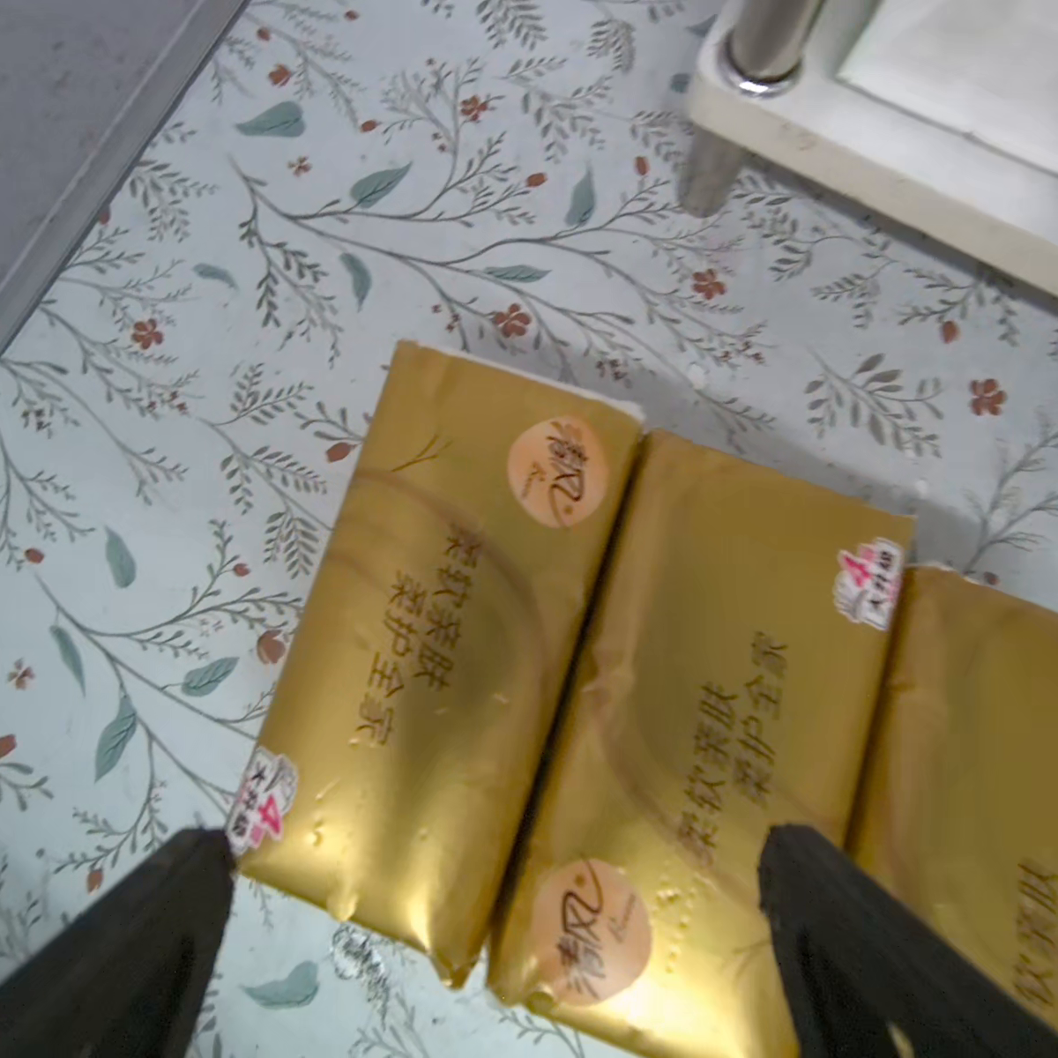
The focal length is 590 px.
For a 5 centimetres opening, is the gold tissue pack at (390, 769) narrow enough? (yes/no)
No.

